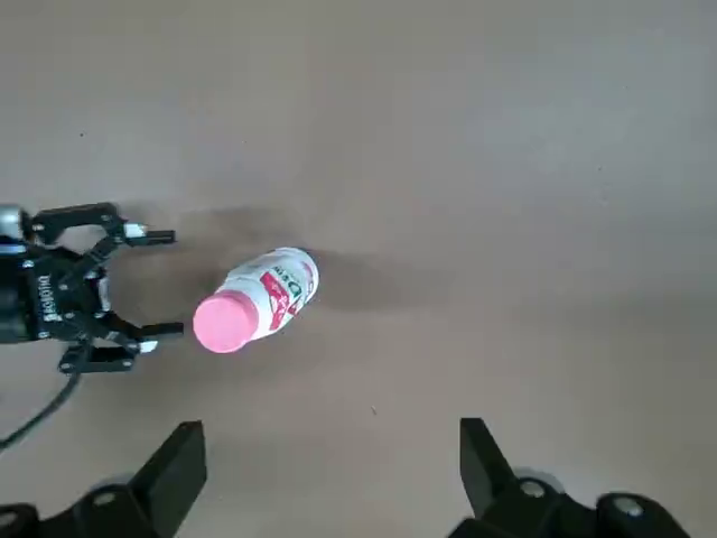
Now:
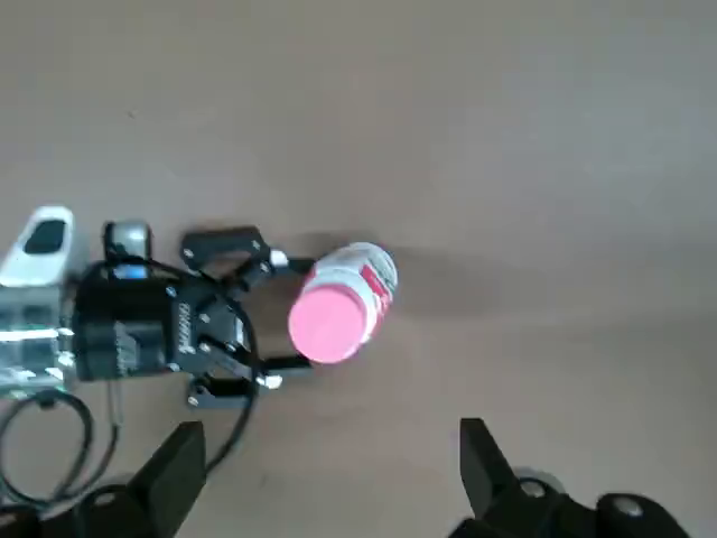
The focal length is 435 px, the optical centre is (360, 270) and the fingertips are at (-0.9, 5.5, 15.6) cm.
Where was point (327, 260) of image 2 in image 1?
[241, 268]
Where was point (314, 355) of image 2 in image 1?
[209, 346]
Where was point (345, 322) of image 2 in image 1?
[234, 323]
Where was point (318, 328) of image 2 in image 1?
[214, 327]
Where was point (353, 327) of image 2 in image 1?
[242, 327]
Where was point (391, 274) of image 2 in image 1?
[304, 275]
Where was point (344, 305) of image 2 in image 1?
[233, 309]
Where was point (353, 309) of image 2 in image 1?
[241, 313]
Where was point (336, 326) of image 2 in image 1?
[227, 326]
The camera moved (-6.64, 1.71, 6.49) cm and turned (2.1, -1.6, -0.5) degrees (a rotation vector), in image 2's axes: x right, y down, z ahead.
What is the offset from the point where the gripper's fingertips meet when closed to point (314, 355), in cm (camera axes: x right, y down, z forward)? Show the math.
In image 1: (209, 346)
Lens distortion: small
Without the rotation = (209, 346) rotated by (-2.1, 1.6, 0.5) degrees = (221, 360)
Shift in x = 221 - 314 = -93 px
Pixels from centre = 221 - 360 = -139 px
Depth = (focal length * move right - pixels from centre * move ahead) / shift = (435 * (-6.64) - (-139) * 6.49) / (-93) = (-2888.4 - (-902.11)) / (-93) = -1986.29 / (-93) = 21.4 cm
Right of the camera = (x - centre x) * depth / focal length = (314 - 360) * 21.4 / 435 = -2.3 cm
Down from the camera = (y - centre y) * depth / focal length = (355 - 270) * 21.4 / 435 = 4.2 cm
Offset = (right, down, depth) - fingertips = (-2.3, 4.2, 21.4) - (-0.9, 5.5, 15.6) = (-1.4, -1.3, 5.8) cm
If I closed now, would that point be between the fingertips? no
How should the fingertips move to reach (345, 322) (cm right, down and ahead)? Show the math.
In image 1: (234, 323)
Lens distortion: small
Without the rotation = (234, 323) rotated by (-2.1, 1.6, 0.5) degrees = (246, 338)
Shift in x = 246 - 345 = -99 px
Pixels from centre = 246 - 360 = -114 px
Depth = (focal length * move right - pixels from centre * move ahead) / shift = (435 * (-6.64) - (-114) * 6.49) / (-99) = (-2888.4 - (-739.86)) / (-99) = -2148.54 / (-99) = 21.7 cm
Right of the camera = (x - centre x) * depth / focal length = (345 - 360) * 21.7 / 435 = -0.7 cm
Down from the camera = (y - centre y) * depth / focal length = (322 - 270) * 21.7 / 435 = 2.6 cm
Offset = (right, down, depth) - fingertips = (-0.7, 2.6, 21.7) - (-0.9, 5.5, 15.6) = (0.2, -2.9, 6.1) cm
If I closed now, would that point be between the fingertips? no
